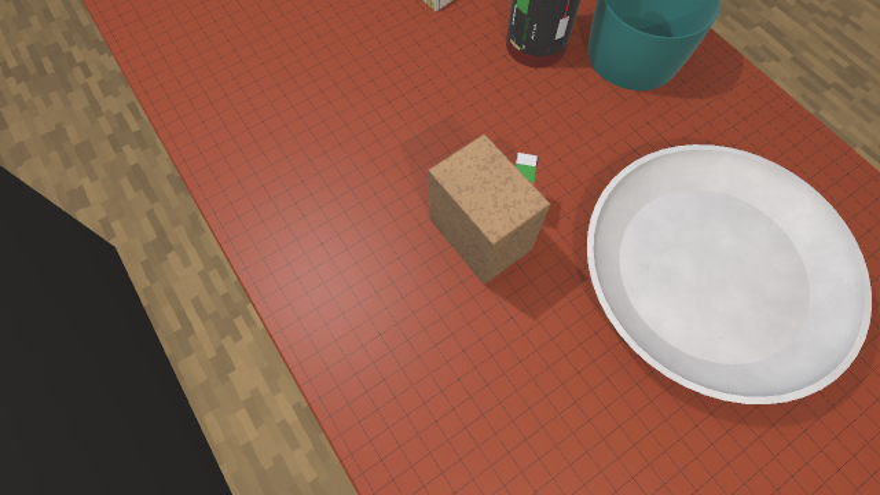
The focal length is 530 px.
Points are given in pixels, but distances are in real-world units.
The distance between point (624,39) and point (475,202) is 8.4 in.
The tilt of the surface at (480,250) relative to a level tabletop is 90°.
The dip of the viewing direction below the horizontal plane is 67°.
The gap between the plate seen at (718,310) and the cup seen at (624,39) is 3.0 in.
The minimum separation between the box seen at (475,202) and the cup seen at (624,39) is 6.5 in.
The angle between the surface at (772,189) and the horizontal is 36°.
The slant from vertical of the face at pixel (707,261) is 90°.
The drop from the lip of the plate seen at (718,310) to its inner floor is 0.8 in.
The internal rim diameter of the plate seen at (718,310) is 7.8 in.
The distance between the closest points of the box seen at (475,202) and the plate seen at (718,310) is 1.5 in.
